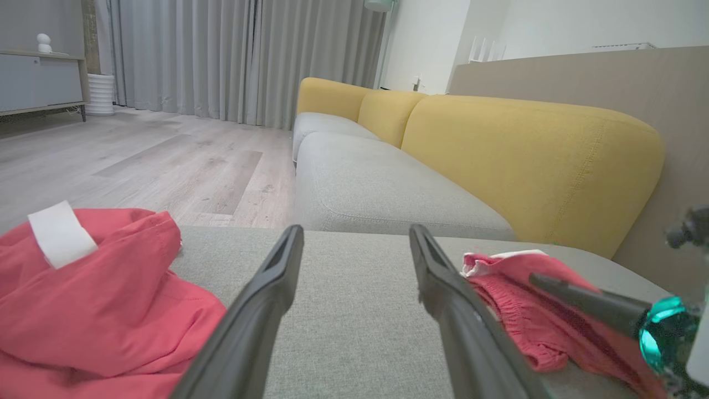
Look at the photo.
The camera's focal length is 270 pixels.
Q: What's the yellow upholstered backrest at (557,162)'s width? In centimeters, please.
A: 41.0 centimeters.
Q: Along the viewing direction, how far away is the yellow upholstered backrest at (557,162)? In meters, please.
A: 0.691 meters.
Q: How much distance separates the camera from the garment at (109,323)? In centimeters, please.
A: 16.2 centimeters.
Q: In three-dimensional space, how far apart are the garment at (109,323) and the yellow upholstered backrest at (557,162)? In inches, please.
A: 34.8 inches.
